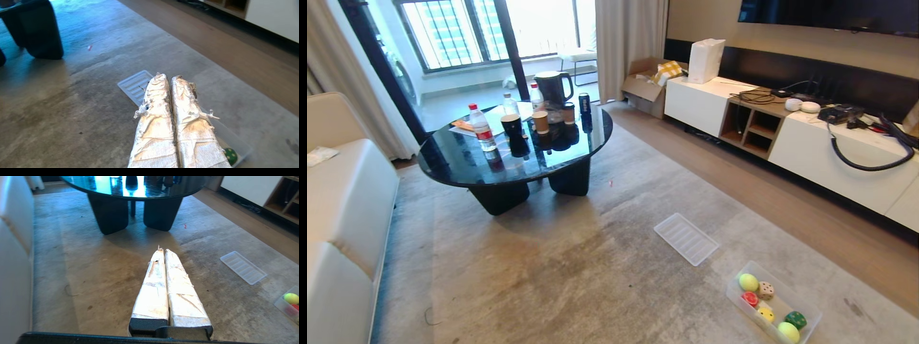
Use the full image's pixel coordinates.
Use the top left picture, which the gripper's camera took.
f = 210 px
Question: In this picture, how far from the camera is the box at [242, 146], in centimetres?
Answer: Around 73.8cm.

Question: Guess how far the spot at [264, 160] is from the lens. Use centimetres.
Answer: Around 74.6cm.

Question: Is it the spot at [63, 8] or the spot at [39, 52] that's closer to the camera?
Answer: The spot at [39, 52].

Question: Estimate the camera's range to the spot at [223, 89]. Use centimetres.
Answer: Around 103.3cm.

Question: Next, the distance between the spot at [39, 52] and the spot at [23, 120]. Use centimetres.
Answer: Around 50.2cm.

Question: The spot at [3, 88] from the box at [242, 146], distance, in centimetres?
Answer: Around 122.3cm.

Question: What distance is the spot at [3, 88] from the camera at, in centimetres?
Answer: Around 113.1cm.

